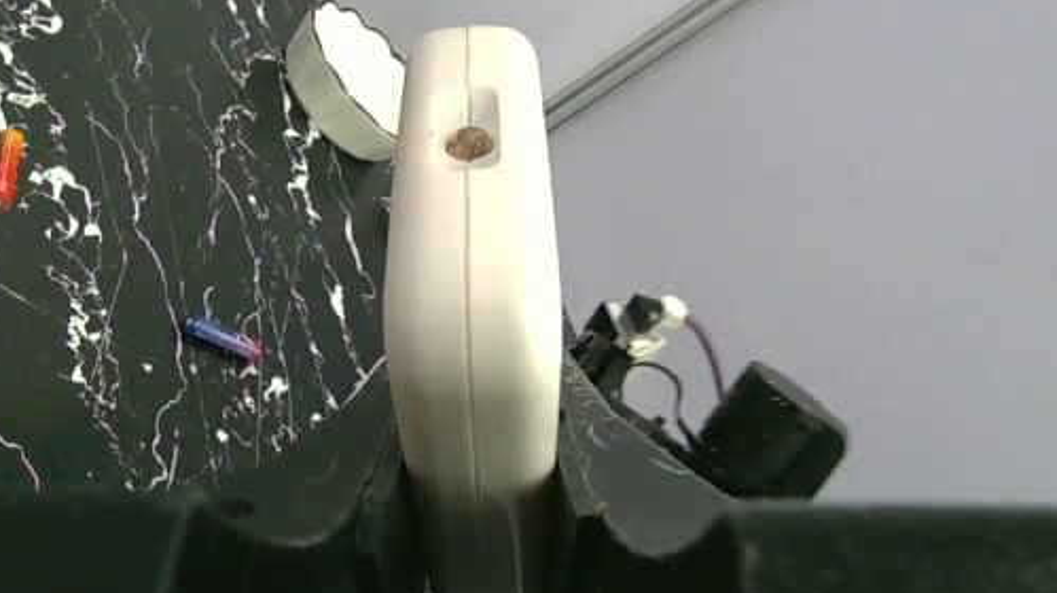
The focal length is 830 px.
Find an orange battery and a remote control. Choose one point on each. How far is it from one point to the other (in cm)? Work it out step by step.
Orange battery: at (3, 166), depth ≈ 36.2 cm
Remote control: at (473, 272), depth ≈ 7.7 cm
Difference in the image plane ≈ 21.9 cm
Depth difference = 36.2 − 7.7 = 28.5 cm
Straight-line distance = √(difference in the image plane² + depth difference²) = √(21.9² + 28.5²) = 35.9 cm
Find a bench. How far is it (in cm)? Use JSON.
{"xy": [132, 37], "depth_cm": 50.3}
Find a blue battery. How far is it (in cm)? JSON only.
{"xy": [221, 339], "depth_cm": 42.1}
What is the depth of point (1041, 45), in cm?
77.1
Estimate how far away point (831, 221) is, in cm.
82.8
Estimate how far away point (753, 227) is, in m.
0.868
